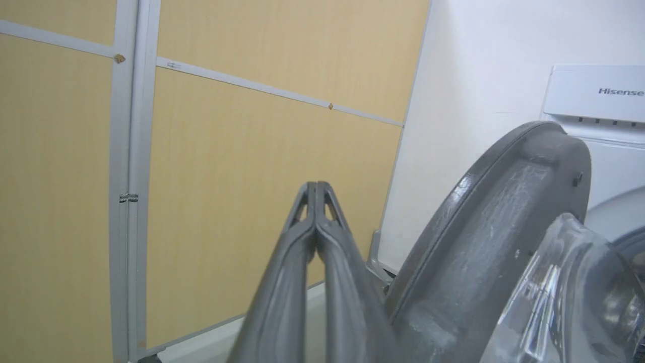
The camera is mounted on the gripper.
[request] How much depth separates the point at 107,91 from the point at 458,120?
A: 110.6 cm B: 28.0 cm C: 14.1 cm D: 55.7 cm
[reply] D: 55.7 cm
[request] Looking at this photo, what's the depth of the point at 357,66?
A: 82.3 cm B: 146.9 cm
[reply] A: 82.3 cm
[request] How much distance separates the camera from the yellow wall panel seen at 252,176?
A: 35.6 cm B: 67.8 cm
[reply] B: 67.8 cm
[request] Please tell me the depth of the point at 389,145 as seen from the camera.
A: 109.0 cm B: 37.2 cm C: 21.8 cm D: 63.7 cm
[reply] A: 109.0 cm
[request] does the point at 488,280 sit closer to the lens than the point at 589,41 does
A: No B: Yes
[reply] B: Yes
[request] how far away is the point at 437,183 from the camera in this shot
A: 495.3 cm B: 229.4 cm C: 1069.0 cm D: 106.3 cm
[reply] D: 106.3 cm
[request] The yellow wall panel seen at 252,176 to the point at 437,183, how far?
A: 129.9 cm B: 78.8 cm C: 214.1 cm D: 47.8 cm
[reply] B: 78.8 cm
